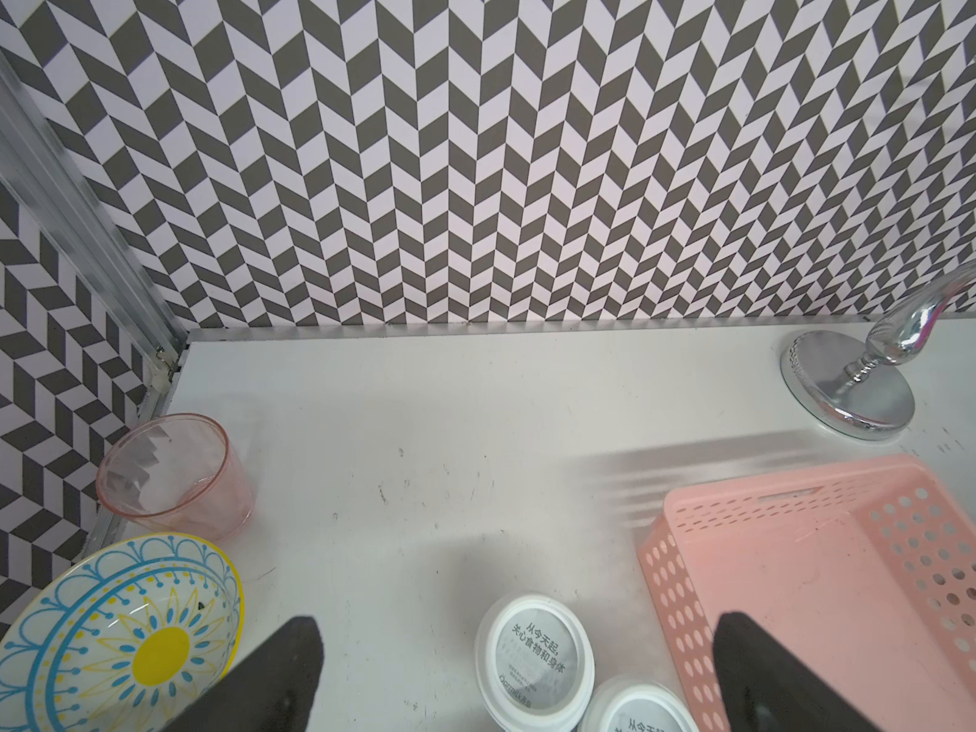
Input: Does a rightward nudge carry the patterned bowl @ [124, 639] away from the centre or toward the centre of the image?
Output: Toward the centre
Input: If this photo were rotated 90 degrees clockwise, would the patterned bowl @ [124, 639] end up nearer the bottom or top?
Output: Top
